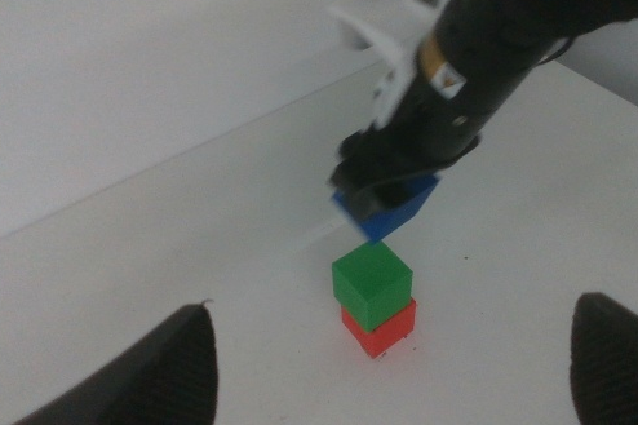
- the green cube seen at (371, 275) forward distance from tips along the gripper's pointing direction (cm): 33.4
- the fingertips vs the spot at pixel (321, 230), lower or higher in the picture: lower
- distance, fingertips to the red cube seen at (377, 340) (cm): 42.7
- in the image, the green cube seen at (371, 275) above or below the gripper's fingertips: above
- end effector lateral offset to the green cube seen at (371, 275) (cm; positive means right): -0.5
